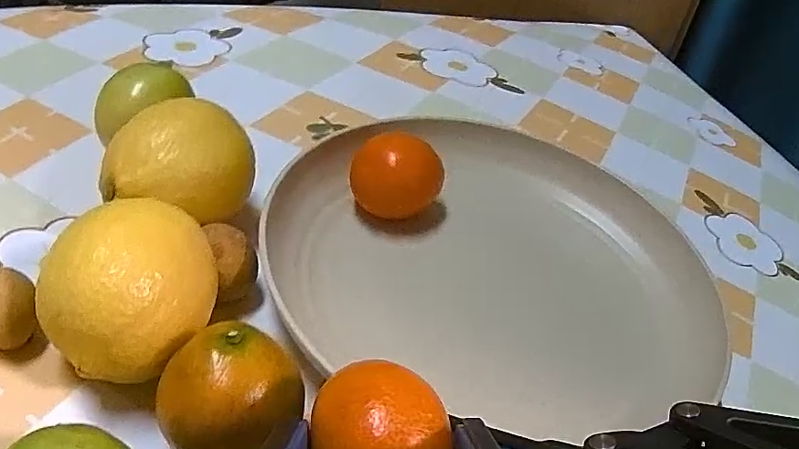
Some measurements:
Operator: From this vantage point, how far off is the beige plate at 548,303?
A. 21.4 inches
B. 2.9 inches
C. 11.0 inches
D. 5.6 inches
Robot: C. 11.0 inches
Operator: Would the orange at 396,171 go between two walls 1.2 inches apart?
A. Yes
B. No
Robot: B. No
Operator: quick check: the green apple at 143,84 or the small brown fruit at 0,311 closer to cam?
A. the green apple
B. the small brown fruit
Robot: B. the small brown fruit
Operator: Tell me how far into the scene the orange at 396,171 sits, measured from the camera.
A. 6.2 inches
B. 19.6 inches
C. 11.0 inches
D. 3.5 inches
Robot: C. 11.0 inches
